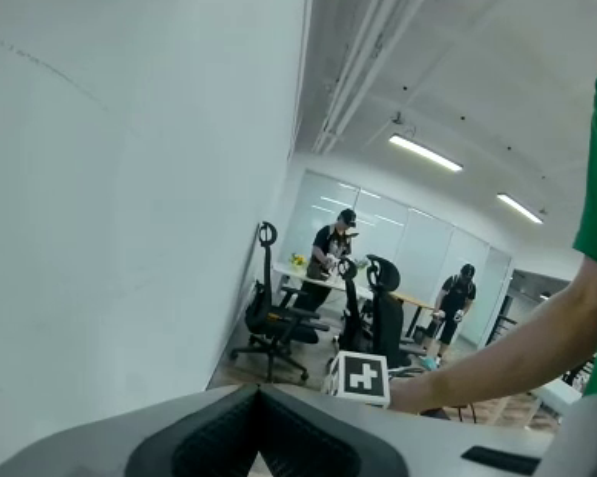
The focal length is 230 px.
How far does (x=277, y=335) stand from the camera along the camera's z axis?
1631 millimetres

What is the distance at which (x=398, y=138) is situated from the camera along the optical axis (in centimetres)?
306.5

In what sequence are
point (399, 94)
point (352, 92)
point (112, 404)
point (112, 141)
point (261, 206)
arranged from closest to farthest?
point (112, 141) → point (112, 404) → point (261, 206) → point (352, 92) → point (399, 94)

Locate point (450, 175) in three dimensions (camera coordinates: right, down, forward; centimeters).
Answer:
(296.0, -126.0, 428.2)

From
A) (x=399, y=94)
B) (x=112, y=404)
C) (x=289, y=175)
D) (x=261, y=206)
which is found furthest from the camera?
(x=289, y=175)

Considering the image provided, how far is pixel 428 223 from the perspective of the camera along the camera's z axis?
4.307 m

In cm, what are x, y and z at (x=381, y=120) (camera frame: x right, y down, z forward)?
(140.3, -195.4, 372.6)

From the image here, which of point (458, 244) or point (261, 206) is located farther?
point (458, 244)

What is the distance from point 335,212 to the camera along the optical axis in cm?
416.2

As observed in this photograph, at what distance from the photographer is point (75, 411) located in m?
0.142

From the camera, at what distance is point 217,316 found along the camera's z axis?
3.216 ft

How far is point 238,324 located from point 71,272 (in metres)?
2.259

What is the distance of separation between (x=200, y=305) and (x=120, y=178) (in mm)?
545

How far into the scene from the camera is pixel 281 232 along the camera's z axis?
160.76 inches

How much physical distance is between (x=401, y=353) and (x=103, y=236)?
168.0 cm

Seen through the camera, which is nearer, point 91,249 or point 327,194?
point 91,249

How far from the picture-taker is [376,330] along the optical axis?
1.106 m

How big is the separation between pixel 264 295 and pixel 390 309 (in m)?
0.870

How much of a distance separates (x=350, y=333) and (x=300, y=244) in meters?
2.464

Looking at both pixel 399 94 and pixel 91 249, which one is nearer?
pixel 91 249

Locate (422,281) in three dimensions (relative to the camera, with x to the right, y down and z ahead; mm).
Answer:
(2419, 767, 4318)

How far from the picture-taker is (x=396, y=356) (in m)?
1.009

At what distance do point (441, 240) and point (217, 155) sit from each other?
15.951 feet
